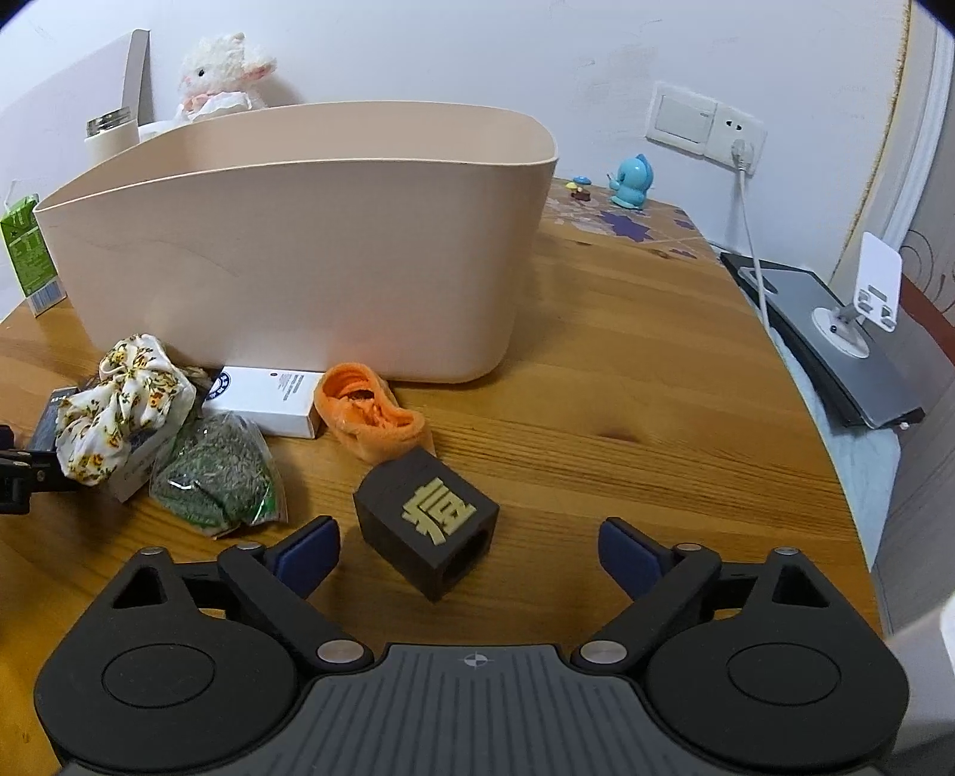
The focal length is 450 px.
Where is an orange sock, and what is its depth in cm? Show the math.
Location: (370, 418)
Opposite edges: (347, 451), (395, 397)
Size in pixels = √((395 − 347)² + (451 − 397)²) = 72 px
Actual size ≈ 3.0 cm
Depth = focal length × actual size ÷ size in pixels = 450 × 3.0 ÷ 72 = 18.8 cm
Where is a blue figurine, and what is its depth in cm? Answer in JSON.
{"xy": [633, 182], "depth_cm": 46.1}
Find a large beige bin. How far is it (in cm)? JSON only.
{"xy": [286, 262], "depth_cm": 15.9}
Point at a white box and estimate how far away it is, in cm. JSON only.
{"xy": [263, 400], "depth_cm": 18.9}
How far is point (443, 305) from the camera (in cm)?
18.0
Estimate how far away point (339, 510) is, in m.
0.172
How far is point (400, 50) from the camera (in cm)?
42.8
